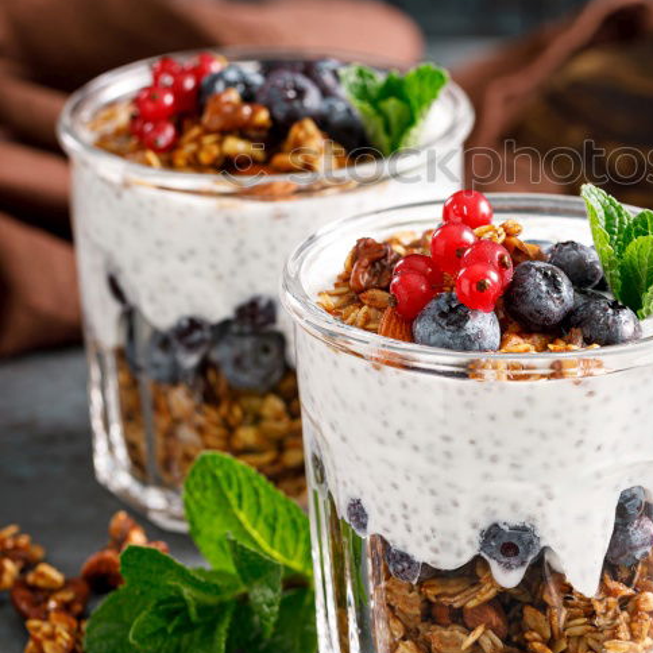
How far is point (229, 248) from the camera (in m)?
0.721
